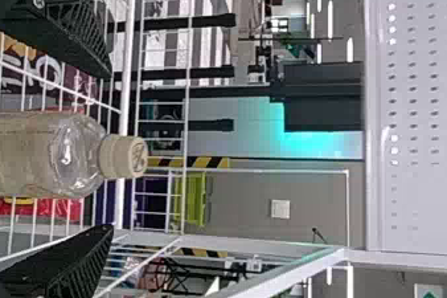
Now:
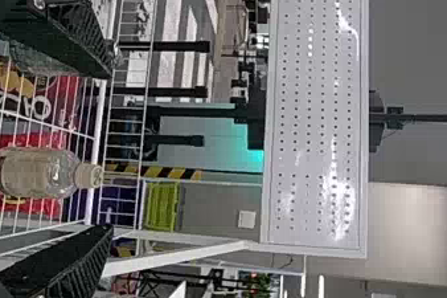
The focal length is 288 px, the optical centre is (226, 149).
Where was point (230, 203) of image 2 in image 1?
[261, 192]
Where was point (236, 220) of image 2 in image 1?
[268, 210]
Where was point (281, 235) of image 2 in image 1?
[398, 240]
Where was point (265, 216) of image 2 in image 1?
[372, 212]
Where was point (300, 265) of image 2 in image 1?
hidden
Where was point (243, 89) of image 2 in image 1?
[261, 74]
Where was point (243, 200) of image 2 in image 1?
[276, 189]
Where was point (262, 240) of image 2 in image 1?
[370, 247]
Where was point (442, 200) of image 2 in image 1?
out of view
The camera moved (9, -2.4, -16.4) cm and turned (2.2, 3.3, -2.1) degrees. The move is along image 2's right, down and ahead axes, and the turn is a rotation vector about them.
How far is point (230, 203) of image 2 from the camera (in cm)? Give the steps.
Same point in image 1: (261, 192)
Lens distortion: small
Without the rotation = (261, 192) rotated by (-2.2, -3.3, 2.1) degrees = (243, 204)
Disparity in x = 243 - 230 = 13 px
Pixels from centre = 243 - 226 = 17 px
Depth = (focal length * move right - pixels from centre * move ahead) / disparity = (288 * 9 - 17 * (-16.4)) / 13 = (2592 - (-278.8)) / 13 = 2870.8 / 13 = 220.8 cm
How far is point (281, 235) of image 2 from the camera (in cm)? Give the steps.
Same point in image 1: (398, 240)
Lens distortion: small
Without the rotation = (398, 240) rotated by (-2.2, -3.3, 2.1) degrees = (375, 255)
Disparity in x = 375 - 281 = 94 px
Pixels from centre = 375 - 226 = 149 px
Depth = (focal length * move right - pixels from centre * move ahead) / disparity = (288 * 9 - 149 * (-16.4)) / 94 = (2592 - (-2443.6)) / 94 = 5035.6 / 94 = 53.6 cm
